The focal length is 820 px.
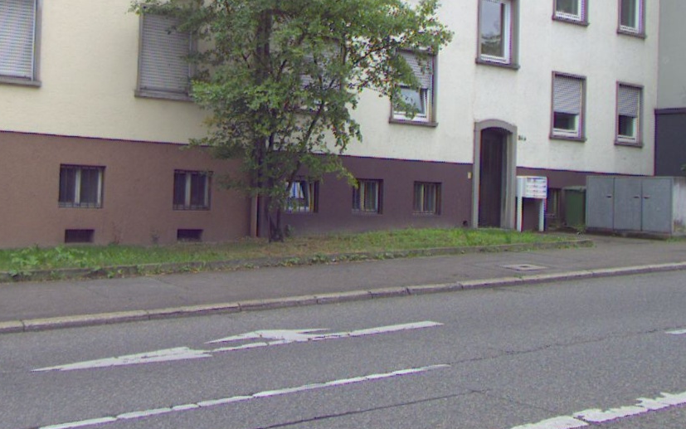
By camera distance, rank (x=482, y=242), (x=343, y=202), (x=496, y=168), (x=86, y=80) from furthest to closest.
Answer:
(x=496, y=168)
(x=343, y=202)
(x=482, y=242)
(x=86, y=80)

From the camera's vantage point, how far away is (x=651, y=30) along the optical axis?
82.5 ft

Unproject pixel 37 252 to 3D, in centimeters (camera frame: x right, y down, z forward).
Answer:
(-426, 55, 1097)

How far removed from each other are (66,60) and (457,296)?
24.4 ft

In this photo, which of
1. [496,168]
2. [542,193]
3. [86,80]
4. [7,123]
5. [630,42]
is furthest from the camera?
[630,42]

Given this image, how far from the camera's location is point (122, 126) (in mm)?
14037

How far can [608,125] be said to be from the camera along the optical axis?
23.9 m

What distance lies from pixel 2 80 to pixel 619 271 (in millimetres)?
10089

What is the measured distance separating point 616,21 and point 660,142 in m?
3.47

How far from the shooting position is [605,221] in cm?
2110

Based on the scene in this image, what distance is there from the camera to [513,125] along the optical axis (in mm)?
21366

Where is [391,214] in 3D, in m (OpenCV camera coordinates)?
(1.00, -0.01, 18.67)

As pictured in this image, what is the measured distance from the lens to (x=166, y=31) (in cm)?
1460

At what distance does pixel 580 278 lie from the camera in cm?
1258

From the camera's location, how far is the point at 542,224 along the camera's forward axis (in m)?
21.2

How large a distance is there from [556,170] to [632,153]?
136 inches

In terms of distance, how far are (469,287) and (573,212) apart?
11.3m

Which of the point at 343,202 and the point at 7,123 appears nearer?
the point at 7,123

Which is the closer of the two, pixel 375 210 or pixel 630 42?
pixel 375 210

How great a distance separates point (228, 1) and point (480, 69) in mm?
9036

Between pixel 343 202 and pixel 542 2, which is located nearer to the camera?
pixel 343 202

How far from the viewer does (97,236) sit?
1385cm

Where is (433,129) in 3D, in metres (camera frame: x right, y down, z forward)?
(1.98, -1.89, 19.39)
